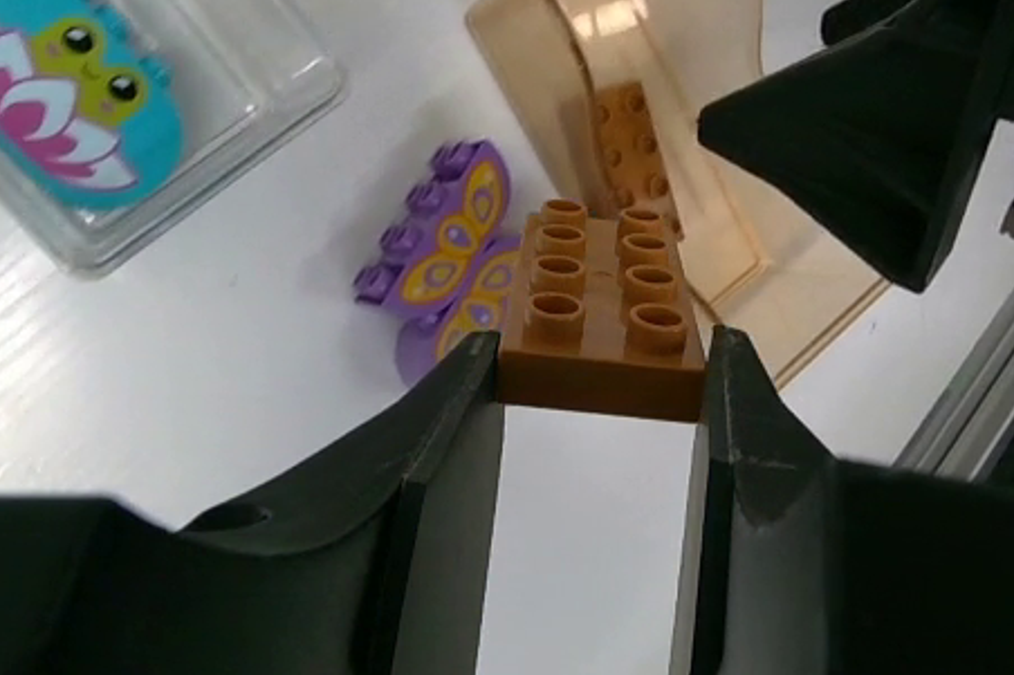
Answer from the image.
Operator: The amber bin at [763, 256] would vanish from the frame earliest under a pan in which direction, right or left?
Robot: Left.
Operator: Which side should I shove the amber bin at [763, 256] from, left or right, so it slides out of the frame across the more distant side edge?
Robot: Right.
